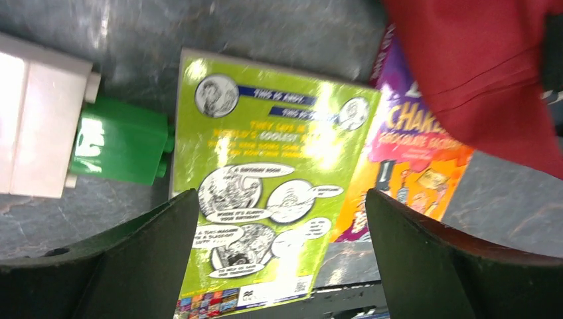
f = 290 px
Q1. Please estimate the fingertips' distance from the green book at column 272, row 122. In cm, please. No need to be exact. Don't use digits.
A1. Five centimetres.

